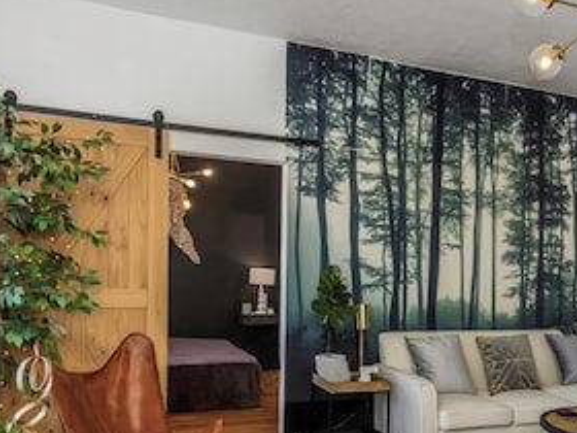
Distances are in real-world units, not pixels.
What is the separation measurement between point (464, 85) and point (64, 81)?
2.87m

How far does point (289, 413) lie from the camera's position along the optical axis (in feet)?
14.3

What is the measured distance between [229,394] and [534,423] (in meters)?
2.92

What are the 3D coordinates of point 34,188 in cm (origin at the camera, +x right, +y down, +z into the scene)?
(-144, -13, 402)

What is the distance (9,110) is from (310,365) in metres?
2.37

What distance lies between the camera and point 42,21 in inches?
168

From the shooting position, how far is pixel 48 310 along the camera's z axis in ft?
13.0

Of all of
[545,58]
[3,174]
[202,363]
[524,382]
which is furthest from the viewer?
[202,363]

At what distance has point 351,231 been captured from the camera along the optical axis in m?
4.65

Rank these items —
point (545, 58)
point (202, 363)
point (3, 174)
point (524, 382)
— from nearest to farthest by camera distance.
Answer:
point (545, 58), point (3, 174), point (524, 382), point (202, 363)

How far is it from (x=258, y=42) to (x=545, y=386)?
3283 mm

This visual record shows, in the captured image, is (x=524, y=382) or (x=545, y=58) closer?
(x=545, y=58)

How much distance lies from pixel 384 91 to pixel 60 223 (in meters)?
2.45

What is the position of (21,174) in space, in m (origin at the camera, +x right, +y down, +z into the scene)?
(-1.39, -0.20, 3.72)

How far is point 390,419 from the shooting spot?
419 cm

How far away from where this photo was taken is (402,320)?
472cm

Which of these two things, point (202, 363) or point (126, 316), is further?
point (202, 363)

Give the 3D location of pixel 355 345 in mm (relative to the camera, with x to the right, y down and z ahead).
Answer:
(508, 972, 4594)

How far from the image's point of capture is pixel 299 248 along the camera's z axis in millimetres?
4525

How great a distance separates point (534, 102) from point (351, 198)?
6.26ft

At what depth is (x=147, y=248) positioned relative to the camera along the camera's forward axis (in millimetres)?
4168

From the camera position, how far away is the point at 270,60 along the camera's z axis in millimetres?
4609
